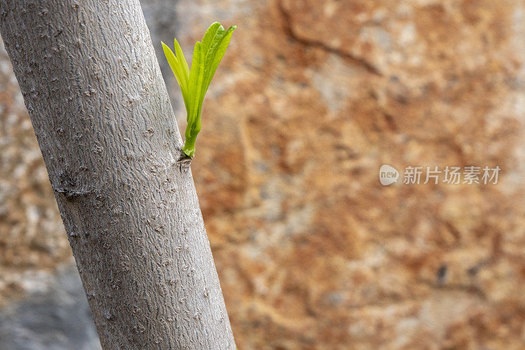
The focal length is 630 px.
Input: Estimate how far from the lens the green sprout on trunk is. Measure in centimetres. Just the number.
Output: 29.3
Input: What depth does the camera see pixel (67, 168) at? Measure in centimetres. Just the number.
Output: 28.1
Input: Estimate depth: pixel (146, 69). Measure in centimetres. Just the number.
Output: 28.3
